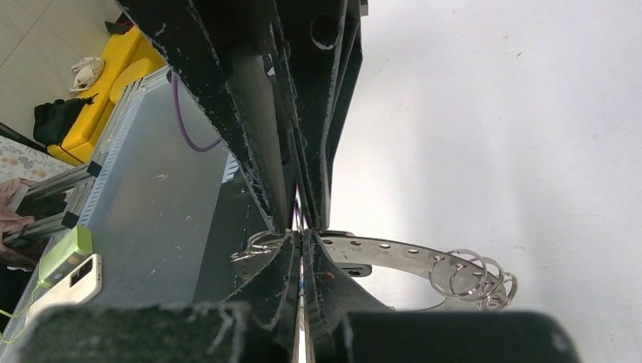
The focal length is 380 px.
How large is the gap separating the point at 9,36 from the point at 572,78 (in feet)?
9.68

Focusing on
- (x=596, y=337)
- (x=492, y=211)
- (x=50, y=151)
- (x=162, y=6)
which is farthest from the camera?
(x=50, y=151)

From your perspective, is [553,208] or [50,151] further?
[50,151]

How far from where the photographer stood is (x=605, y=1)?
407 millimetres

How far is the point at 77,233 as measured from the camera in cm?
63.2

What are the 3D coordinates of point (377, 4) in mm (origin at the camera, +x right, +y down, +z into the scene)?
(90, -282, 611)

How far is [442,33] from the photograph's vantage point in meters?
0.50

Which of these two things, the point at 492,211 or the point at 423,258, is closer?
the point at 423,258

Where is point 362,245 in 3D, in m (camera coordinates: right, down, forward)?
(0.018, 0.027, 0.160)

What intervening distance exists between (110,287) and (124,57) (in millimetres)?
2401

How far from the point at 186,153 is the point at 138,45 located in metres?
2.36

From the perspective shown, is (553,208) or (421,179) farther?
(421,179)

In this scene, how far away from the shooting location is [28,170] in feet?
6.93

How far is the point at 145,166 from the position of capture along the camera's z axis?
2.275ft

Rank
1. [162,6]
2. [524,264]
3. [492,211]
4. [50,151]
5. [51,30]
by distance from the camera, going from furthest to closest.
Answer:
[51,30] > [50,151] > [492,211] > [524,264] > [162,6]

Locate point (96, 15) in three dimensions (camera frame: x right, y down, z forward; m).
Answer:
(-1.711, -1.266, 2.812)

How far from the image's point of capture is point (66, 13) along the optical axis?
2596 millimetres

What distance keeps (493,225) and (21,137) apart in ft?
8.82

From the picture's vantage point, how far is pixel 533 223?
1.044 ft

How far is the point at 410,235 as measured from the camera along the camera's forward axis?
364mm

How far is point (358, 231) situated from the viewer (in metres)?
0.39

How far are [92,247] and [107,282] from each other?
0.356ft

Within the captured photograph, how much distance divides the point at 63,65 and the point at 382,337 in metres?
3.15
